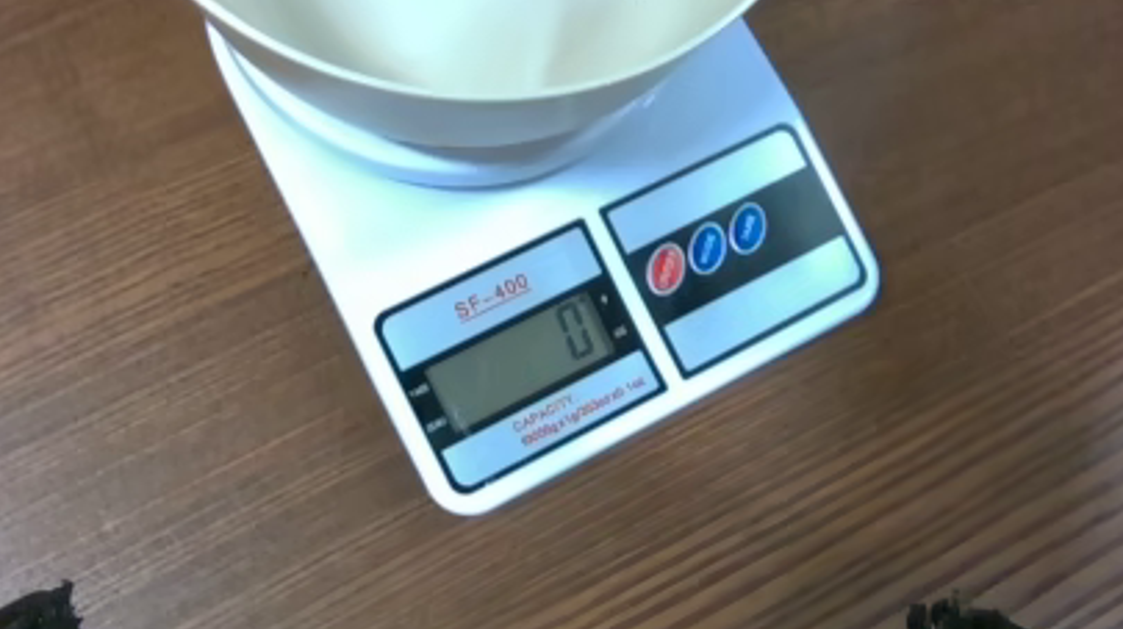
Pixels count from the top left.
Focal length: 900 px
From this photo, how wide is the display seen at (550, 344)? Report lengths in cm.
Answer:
2.0 centimeters.
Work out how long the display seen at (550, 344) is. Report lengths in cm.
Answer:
5.1 centimeters.
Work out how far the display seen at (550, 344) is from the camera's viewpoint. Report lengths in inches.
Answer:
10.1 inches.
